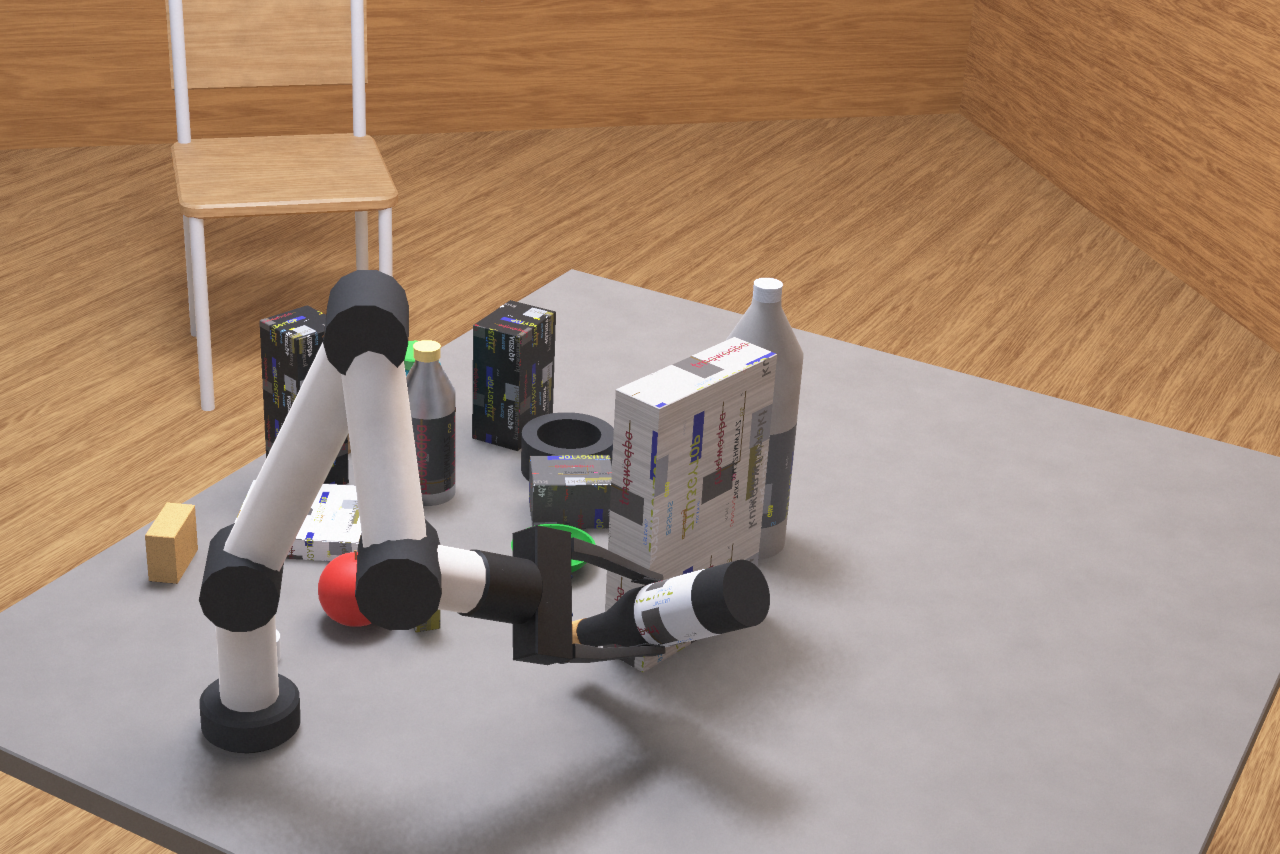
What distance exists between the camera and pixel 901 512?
2.145 m

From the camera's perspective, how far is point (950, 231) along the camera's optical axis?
16.592ft

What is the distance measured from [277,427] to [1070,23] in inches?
148.26

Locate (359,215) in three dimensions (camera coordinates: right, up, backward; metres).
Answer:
(-0.636, 0.479, -4.189)

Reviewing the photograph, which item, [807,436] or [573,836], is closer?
[573,836]

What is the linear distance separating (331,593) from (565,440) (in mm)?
462

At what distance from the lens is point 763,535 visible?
6.634 ft

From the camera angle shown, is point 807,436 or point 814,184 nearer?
point 807,436

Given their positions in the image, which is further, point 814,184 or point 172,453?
point 814,184

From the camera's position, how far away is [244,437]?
3798 mm

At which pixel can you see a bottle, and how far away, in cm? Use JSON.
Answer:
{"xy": [681, 608], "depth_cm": 165.1}

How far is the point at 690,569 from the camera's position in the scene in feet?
6.009

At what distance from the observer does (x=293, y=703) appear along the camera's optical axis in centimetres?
170.2

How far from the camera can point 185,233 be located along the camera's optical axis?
4105 millimetres

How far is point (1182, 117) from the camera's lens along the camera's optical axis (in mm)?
4759

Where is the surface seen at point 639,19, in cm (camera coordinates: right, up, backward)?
(-0.2, 123.1, -558.7)

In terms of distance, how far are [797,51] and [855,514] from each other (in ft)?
12.667

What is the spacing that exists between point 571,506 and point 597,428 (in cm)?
16.1
